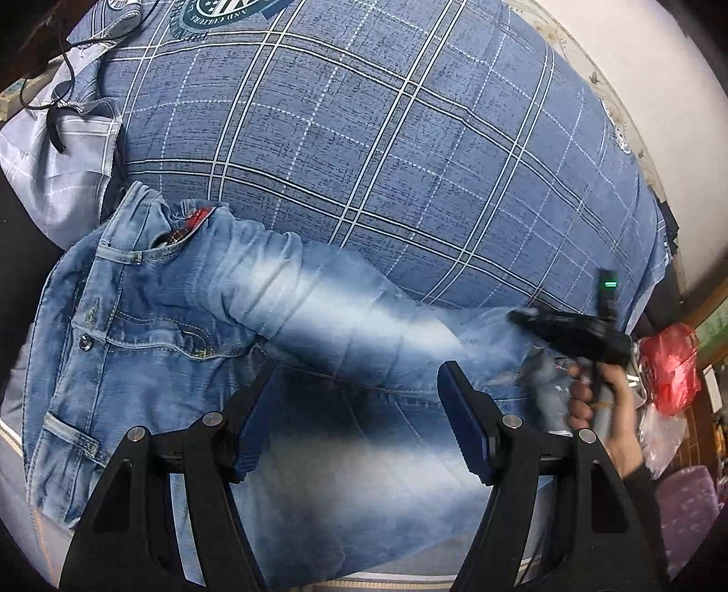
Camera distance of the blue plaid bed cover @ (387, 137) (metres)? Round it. 0.26 metres
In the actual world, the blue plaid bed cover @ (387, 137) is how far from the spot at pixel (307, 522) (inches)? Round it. 14 inches
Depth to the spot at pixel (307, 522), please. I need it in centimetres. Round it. 16 centimetres
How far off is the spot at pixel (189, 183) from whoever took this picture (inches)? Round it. 10 inches
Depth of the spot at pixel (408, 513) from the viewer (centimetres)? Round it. 19 centimetres
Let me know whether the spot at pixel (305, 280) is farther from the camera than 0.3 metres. Nope
